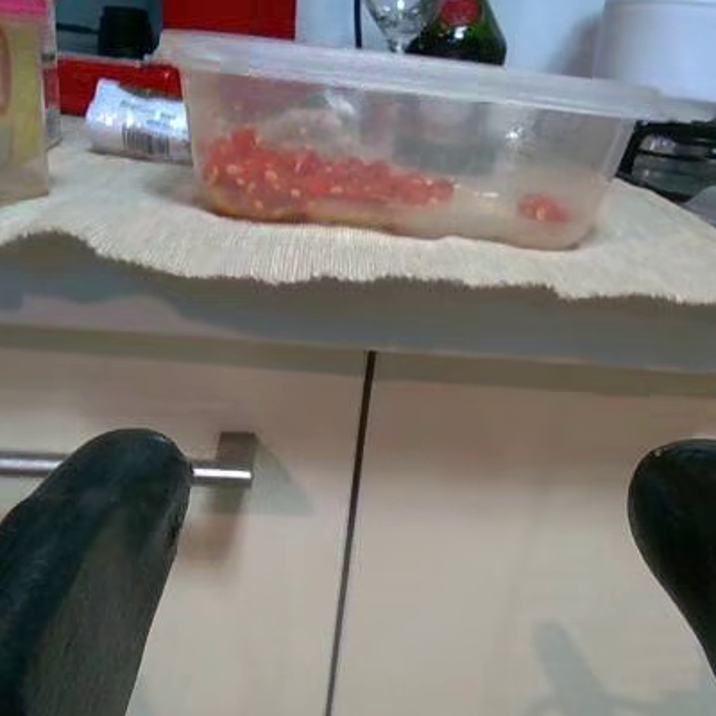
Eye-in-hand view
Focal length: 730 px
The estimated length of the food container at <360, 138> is 157 millimeters.
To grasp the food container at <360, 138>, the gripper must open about 61 millimeters.
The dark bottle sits 641 millimeters from the camera.
